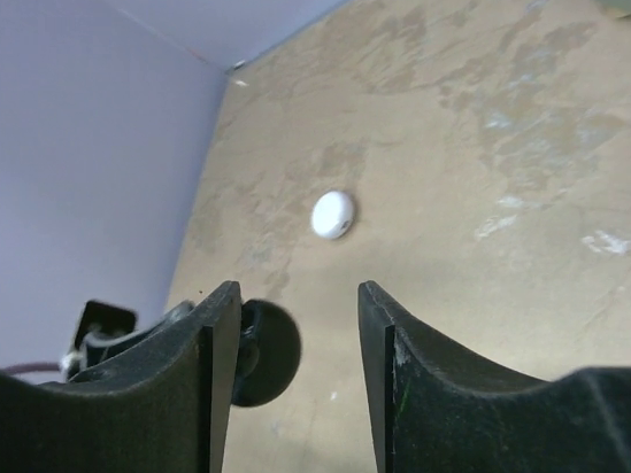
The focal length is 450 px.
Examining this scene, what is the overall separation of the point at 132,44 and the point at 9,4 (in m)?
0.177

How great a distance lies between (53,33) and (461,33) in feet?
1.980

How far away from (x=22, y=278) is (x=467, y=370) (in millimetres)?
708

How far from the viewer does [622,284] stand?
260 millimetres

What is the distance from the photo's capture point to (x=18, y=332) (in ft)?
2.031

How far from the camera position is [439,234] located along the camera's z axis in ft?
1.201

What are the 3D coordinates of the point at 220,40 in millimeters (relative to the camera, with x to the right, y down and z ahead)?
(-164, -337, 774)

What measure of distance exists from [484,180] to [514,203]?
33 millimetres

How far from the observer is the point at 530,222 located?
1.026 ft

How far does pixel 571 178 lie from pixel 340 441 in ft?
0.876

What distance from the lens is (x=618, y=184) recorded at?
0.279 meters

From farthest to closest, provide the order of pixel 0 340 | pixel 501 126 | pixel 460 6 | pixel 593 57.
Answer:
pixel 0 340 > pixel 460 6 > pixel 501 126 > pixel 593 57

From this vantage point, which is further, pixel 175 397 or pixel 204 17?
pixel 204 17

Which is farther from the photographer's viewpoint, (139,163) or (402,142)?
(139,163)

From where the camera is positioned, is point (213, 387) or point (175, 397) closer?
point (175, 397)

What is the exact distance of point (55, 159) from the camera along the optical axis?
0.665 meters

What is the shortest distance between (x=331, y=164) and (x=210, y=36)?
0.422 m

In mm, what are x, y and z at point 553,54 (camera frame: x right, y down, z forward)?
(178, -136, 341)

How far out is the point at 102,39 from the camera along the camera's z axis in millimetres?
721

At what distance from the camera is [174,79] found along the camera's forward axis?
798mm

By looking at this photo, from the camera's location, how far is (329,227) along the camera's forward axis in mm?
444

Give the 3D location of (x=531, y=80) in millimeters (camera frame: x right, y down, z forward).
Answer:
(164, -118, 347)

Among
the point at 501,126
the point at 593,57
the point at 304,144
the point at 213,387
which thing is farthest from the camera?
the point at 304,144
